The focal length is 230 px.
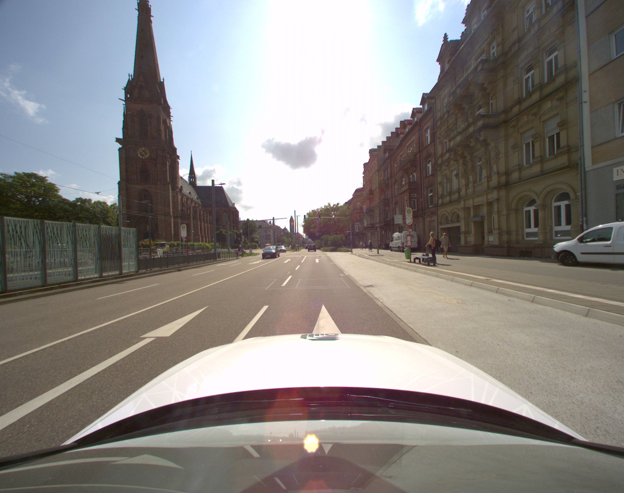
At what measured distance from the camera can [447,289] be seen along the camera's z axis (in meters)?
6.92

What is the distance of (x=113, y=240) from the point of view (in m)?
12.7

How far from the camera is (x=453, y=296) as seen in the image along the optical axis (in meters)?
5.96

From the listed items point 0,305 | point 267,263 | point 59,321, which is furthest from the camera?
point 267,263

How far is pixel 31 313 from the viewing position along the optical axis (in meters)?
6.18

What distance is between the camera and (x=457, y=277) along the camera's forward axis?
797 cm

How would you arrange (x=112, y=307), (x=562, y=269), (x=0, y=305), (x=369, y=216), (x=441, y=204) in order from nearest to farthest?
1. (x=112, y=307)
2. (x=0, y=305)
3. (x=562, y=269)
4. (x=441, y=204)
5. (x=369, y=216)

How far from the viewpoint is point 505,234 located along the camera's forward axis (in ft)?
52.9

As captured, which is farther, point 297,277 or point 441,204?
point 441,204

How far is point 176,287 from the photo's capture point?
9.35 metres

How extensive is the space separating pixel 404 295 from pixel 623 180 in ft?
39.6

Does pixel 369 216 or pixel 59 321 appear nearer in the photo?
pixel 59 321

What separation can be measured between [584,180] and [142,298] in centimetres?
1975

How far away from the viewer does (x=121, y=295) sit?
26.4 feet

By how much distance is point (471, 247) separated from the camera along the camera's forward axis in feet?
63.8

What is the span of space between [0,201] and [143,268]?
202ft

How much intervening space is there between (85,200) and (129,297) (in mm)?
92957

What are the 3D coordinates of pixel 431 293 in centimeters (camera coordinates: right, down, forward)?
(322, 132, 653)

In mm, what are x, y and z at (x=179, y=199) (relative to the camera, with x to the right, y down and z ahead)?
(-46167, -15184, 79037)

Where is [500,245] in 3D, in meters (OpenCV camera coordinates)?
(12.84, 0.01, 16.27)

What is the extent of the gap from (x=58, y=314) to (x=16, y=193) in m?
70.3

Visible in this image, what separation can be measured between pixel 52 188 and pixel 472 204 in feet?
258

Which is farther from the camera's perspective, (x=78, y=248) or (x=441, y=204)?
(x=441, y=204)
